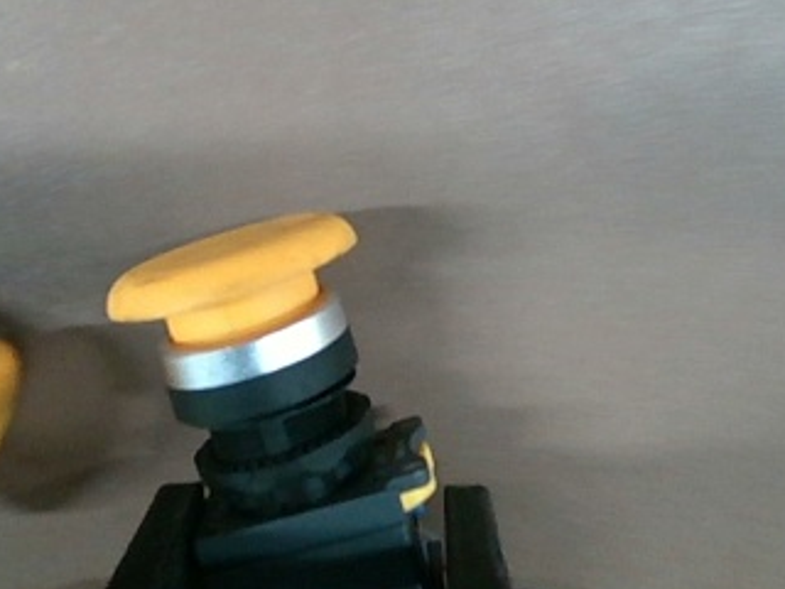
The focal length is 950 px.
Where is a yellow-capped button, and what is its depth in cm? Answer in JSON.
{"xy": [241, 283], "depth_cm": 13.4}
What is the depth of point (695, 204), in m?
0.169
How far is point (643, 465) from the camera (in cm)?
17.4
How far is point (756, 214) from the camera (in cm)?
16.9
